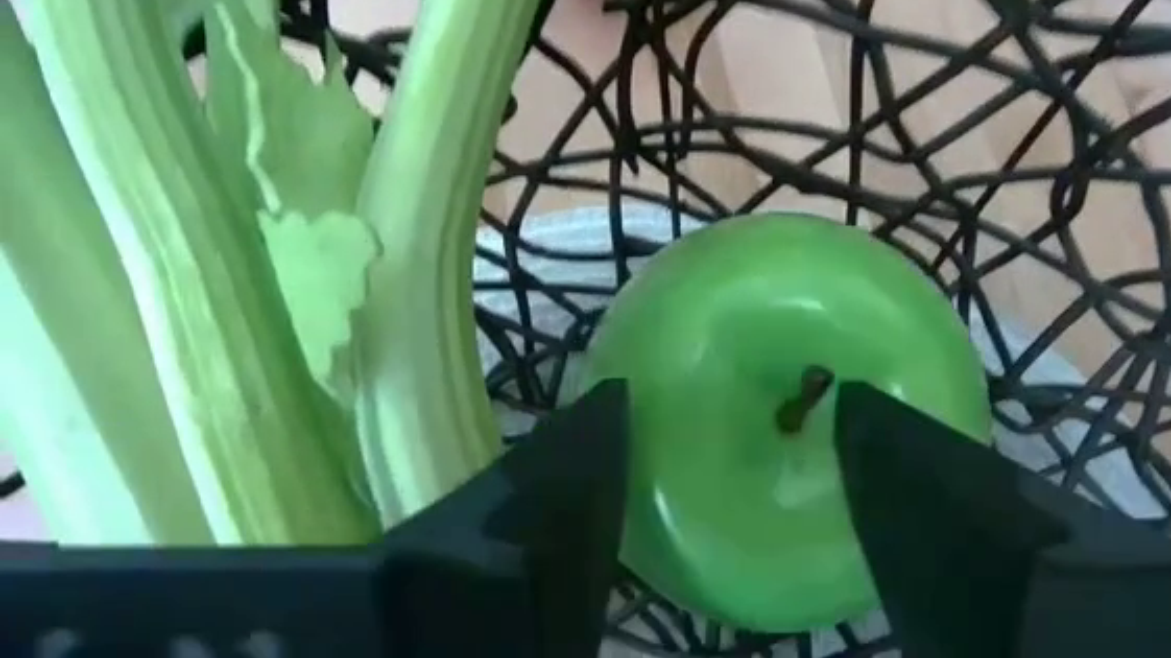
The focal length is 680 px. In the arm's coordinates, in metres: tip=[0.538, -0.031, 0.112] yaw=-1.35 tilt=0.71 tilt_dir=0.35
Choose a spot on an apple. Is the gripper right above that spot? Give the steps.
Apple: pixel (773, 429)
Going straight down, the gripper lands at: (736, 411)
Error right in the picture ≈ 0.006 m
Error up in the picture ≈ -0.002 m
Picture right, in the arm's axes = (cos(yaw), sin(yaw)) = (cos(-1.35), sin(-1.35)) = (0.219, -0.976)
Picture up, in the arm's axes = (-sin(yaw), cos(yaw)) = (0.976, 0.219)
Move = error right × picture right + error up × picture up = 0.006 × (0.219, -0.976) + (-0.002) × (0.976, 0.219) = (-0.001, -0.006) m
New position = tip + move = (0.538, -0.031) + (-0.001, -0.006) = (0.537, -0.037) m
Distance to move = √((-0.001)² + (-0.006)²) = 0.006 m
Lined up (within 0.02 m)? 0.006 < 0.02, so yes
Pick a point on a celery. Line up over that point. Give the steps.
Celery: pixel (170, 222)
Going straight down, the gripper lands at: (736, 411)
Error right in the picture ≈ -0.070 m
Error up in the picture ≈ 0.017 m
Picture right, in the arm's axes = (cos(yaw), sin(yaw)) = (cos(-1.35), sin(-1.35)) = (0.219, -0.976)
Picture up, in the arm's axes = (-sin(yaw), cos(yaw)) = (0.976, 0.219)
Move = error right × picture right + error up × picture up = -0.070 × (0.219, -0.976) + 0.017 × (0.976, 0.219) = (0.001, 0.072) m
New position = tip + move = (0.538, -0.031) + (0.001, 0.072) = (0.539, 0.041) m
Distance to move = √(0.001² + 0.072²) = 0.072 m
Lined up before moving (within 0.02 m)? 0.072 ≥ 0.02, so no
